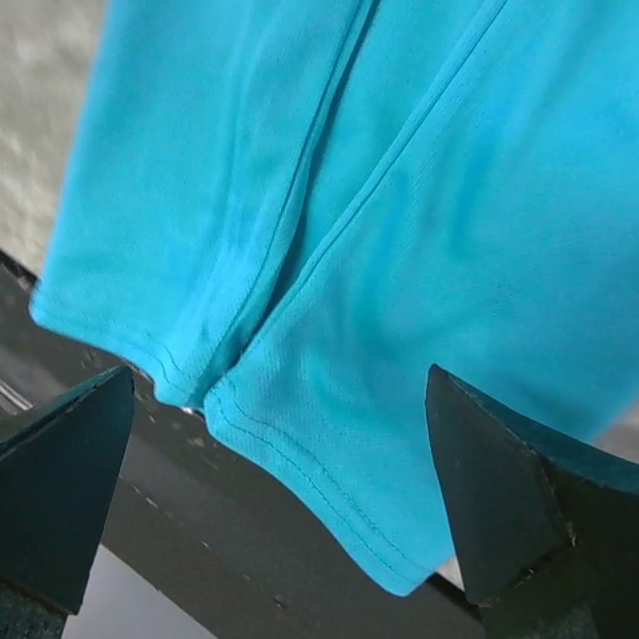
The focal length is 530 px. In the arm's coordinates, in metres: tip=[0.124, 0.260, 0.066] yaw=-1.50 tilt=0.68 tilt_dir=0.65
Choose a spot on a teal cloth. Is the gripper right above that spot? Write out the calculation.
Teal cloth: at (328, 200)
Spot straight below the gripper: (337, 328)
Offset right in the picture ≈ -0.005 m
Offset up in the picture ≈ 0.045 m
Picture right, in the arm's axes = (cos(yaw), sin(yaw)) = (cos(-1.50), sin(-1.50)) = (0.071, -0.997)
Picture up, in the arm's axes = (-sin(yaw), cos(yaw)) = (0.997, 0.071)
Move = offset right × picture right + offset up × picture up = -0.005 × (0.071, -0.997) + 0.045 × (0.997, 0.071) = (0.045, 0.008) m
Target = tip + move = (0.124, 0.260) + (0.045, 0.008) = (0.169, 0.268) m
Distance to move = √(0.045² + 0.008²) = 0.046 m
Lined up (within 0.02 m)? 0.046 ≥ 0.02, so no
